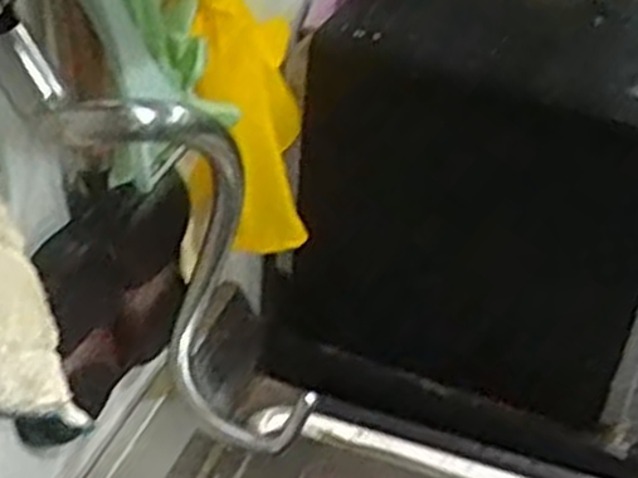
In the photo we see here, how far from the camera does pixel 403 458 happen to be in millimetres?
924

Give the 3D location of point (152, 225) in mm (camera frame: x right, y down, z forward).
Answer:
(-115, -9, 670)

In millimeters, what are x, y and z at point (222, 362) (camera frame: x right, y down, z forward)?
(-90, 115, 908)

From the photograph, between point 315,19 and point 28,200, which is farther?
point 315,19

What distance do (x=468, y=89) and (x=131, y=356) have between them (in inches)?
14.03

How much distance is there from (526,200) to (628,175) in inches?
4.01

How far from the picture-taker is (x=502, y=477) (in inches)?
35.63

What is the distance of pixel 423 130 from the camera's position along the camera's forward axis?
2.851 feet

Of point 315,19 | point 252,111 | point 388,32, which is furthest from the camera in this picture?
point 315,19

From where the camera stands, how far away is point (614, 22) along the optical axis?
86.9 cm

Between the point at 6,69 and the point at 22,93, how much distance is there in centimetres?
1.3

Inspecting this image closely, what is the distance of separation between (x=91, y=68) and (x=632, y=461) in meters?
0.646

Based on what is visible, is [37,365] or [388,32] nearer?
[37,365]

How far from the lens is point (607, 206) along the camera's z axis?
83.2cm

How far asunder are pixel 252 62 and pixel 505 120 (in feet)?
0.769

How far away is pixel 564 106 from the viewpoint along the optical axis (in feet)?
2.577

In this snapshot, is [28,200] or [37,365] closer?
[37,365]

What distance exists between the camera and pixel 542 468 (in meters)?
0.908

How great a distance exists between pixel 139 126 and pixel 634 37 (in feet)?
1.812

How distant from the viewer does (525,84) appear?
2.621 ft

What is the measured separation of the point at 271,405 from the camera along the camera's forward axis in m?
1.010

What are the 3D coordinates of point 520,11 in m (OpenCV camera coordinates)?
(0.185, -0.209, 0.884)

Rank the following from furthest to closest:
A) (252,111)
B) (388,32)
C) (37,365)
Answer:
1. (388,32)
2. (252,111)
3. (37,365)
